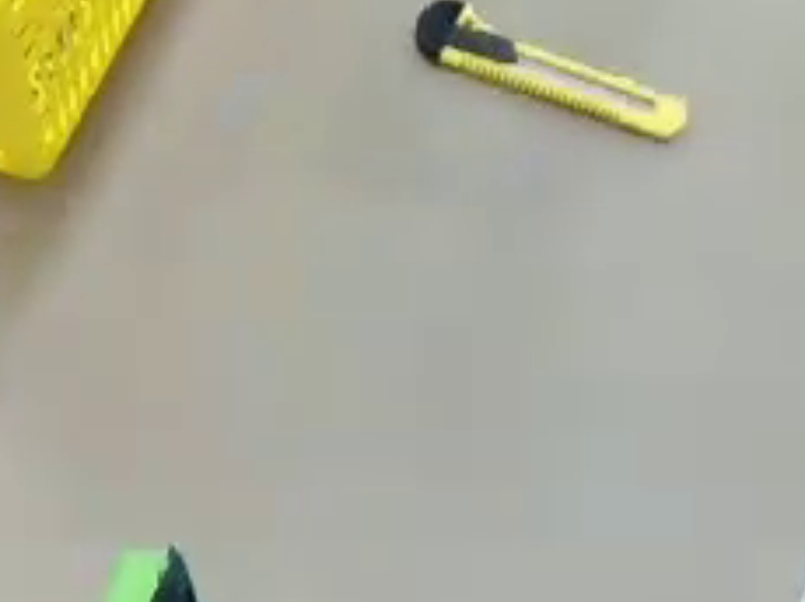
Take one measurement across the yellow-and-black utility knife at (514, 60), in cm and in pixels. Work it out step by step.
Physical span ≈ 14.1 cm
Edge pixels: (418, 18), (674, 131)
Span in pixels = √((674 − 418)² + (131 − 18)²) = 280 px
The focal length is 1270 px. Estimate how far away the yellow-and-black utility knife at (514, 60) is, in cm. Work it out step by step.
Depth = focal length × physical span ÷ span in pixels = 1270 × 14.1 ÷ 280 = 64.0 cm
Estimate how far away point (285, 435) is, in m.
0.540
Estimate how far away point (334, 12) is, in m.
0.653
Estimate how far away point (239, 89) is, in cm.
62.6
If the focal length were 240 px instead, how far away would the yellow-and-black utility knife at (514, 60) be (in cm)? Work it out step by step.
Depth = focal length × physical span ÷ span in pixels = 240 × 14.1 ÷ 280 = 12.1 cm
